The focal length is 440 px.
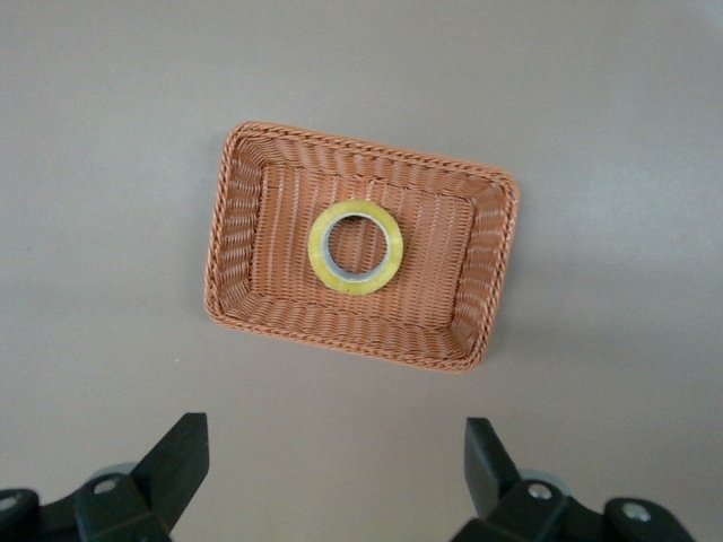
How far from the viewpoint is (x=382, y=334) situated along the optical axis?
55.7 cm

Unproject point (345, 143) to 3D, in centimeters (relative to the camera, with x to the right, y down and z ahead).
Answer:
(-2.3, -15.0, 49.6)

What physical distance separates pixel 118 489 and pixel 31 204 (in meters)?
0.629

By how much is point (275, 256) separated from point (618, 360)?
18.80 inches

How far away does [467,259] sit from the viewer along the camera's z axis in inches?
22.05

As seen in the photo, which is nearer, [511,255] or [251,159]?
[251,159]

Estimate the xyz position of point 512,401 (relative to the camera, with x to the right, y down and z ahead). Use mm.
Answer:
(201, 171, 595)

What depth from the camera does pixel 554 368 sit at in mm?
587

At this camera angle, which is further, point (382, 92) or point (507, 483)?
point (382, 92)

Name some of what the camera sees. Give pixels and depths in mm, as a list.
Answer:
- tape [355,248]: 569 mm
- basket [227,248]: 534 mm

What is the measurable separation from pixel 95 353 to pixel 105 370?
0.090ft

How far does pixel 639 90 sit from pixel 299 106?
0.422 metres

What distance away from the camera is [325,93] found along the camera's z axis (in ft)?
1.798

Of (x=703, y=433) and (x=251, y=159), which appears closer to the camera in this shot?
(x=251, y=159)

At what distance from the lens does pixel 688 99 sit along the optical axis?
0.534 meters

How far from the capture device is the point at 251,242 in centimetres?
56.8

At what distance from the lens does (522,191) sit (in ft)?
1.823

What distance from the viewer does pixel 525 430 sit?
1.968 feet
